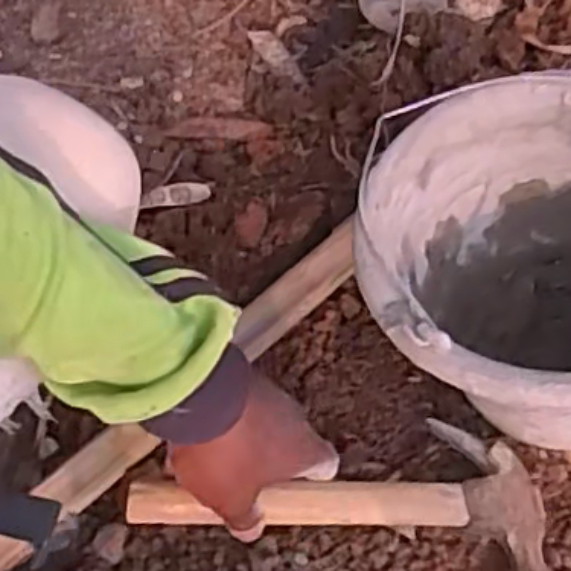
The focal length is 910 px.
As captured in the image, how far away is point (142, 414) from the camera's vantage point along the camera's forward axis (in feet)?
1.394

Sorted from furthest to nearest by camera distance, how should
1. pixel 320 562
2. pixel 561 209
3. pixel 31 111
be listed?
pixel 561 209 > pixel 320 562 > pixel 31 111

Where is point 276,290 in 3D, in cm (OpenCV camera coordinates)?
(-0.6, 0.3, 68.7)

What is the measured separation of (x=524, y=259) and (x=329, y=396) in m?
0.182

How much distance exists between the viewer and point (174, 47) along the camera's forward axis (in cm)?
91.3

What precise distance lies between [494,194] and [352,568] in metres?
0.278

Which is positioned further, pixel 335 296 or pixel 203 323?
pixel 335 296

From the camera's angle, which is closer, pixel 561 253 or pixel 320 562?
pixel 320 562

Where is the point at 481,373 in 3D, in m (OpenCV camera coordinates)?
(0.103, 0.046, 0.470)

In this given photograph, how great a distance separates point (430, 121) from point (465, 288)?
0.443ft

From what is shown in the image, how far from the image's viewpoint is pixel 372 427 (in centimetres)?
64.8

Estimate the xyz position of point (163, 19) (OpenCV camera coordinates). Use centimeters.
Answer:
(-12.4, -27.4, 93.6)

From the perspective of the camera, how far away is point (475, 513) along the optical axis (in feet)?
1.823

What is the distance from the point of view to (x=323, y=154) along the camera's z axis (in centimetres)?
86.2

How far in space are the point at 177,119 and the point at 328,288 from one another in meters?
0.283

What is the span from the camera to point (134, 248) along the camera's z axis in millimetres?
453

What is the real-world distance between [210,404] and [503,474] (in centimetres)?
22.9

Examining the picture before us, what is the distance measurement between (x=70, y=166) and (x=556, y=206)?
371mm

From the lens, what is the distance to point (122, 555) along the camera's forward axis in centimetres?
60.9

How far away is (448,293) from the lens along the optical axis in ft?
2.146

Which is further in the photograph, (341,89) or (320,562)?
(341,89)

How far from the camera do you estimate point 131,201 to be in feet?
1.607

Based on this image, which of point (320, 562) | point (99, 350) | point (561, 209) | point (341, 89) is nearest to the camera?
point (99, 350)
